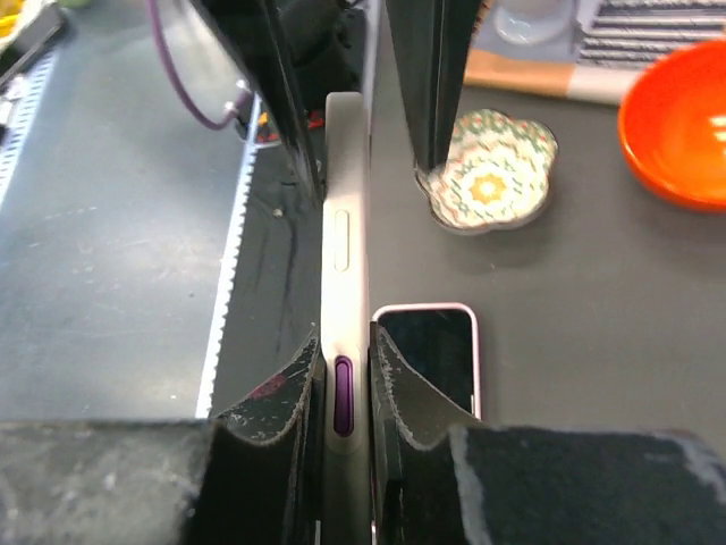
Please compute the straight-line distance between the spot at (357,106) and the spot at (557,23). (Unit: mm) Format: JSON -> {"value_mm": 330}
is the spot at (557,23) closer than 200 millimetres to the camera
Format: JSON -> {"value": false}
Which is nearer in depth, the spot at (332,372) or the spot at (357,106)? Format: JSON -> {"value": "spot at (332,372)"}
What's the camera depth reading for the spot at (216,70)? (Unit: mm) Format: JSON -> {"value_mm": 495}
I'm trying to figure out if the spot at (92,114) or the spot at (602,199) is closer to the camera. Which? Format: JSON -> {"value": "spot at (602,199)"}
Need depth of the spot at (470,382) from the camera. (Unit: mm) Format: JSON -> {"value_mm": 294}
